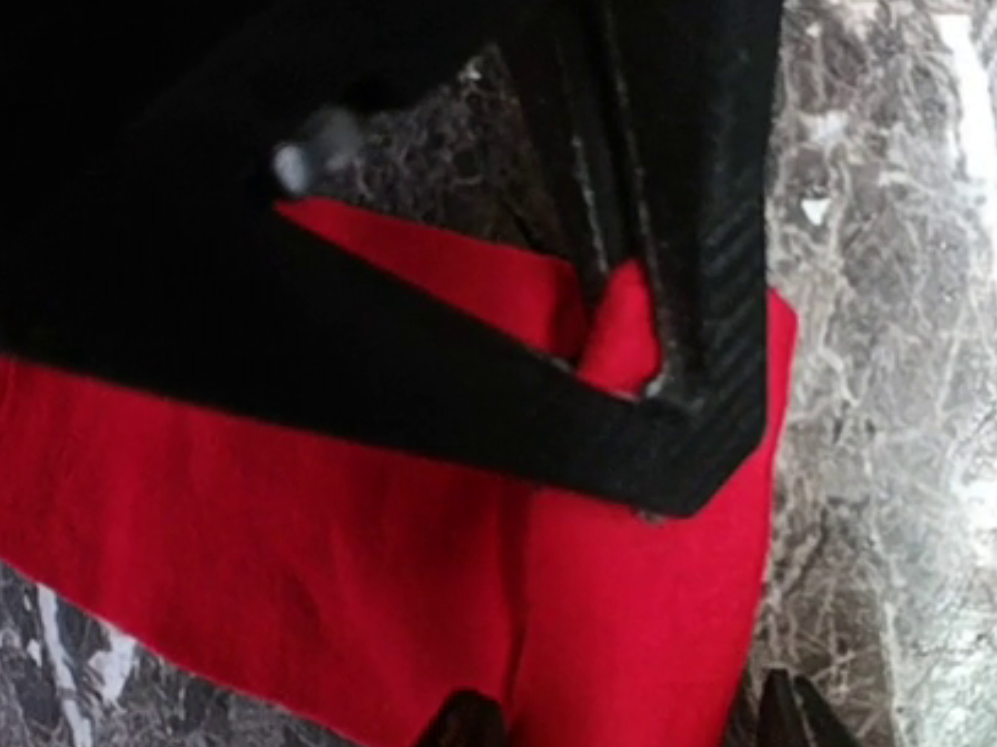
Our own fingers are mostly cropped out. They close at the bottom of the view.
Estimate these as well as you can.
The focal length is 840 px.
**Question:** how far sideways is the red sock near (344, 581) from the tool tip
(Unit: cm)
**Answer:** It's 4.1 centimeters left.

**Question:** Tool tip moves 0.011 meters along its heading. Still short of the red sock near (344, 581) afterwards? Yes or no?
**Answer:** Yes

